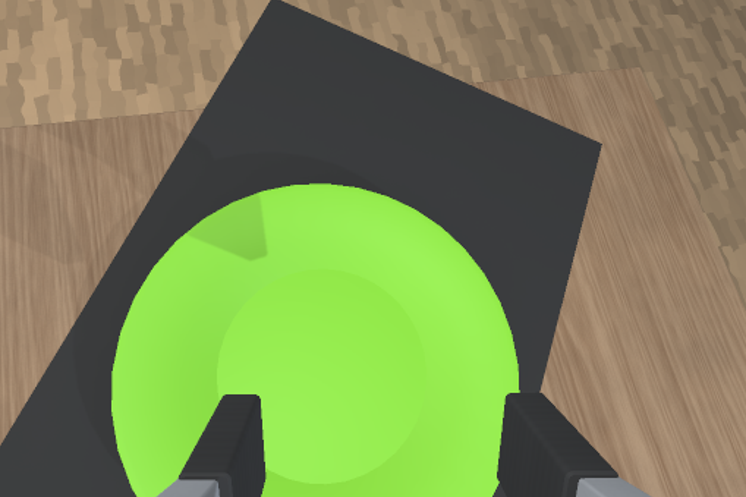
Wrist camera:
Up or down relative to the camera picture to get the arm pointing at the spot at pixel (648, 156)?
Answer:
up
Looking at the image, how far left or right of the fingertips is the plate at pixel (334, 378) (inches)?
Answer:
left 0.5
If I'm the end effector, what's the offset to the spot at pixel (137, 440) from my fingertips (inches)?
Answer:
left 3.4, down 1.1, forward 1.4
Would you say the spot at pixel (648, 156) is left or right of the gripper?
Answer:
right
